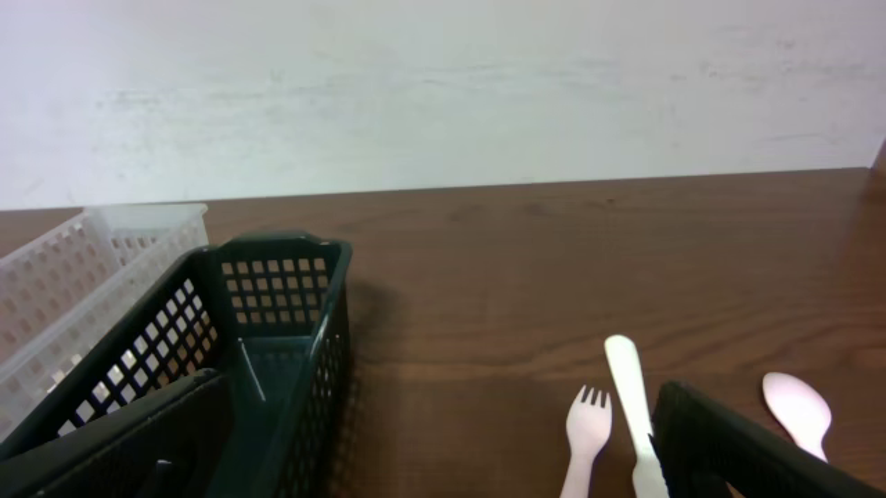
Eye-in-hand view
Which one is the hand closer to, the fork located at <589, 419> or the white plastic spoon located at <798, 406>?
=> the fork
